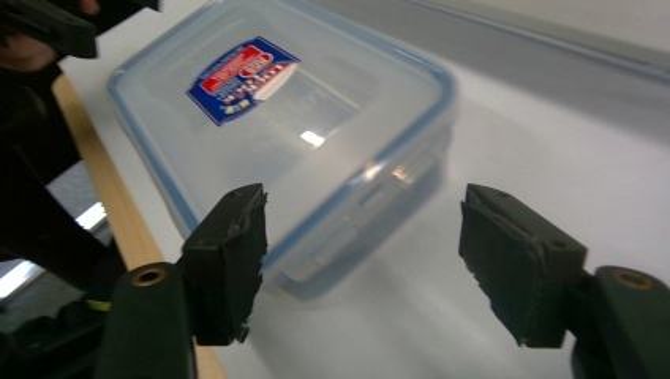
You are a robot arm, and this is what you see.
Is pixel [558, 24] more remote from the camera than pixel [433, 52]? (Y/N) N
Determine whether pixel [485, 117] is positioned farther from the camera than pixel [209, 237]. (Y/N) Y
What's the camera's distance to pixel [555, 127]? Roughly 18.9 cm
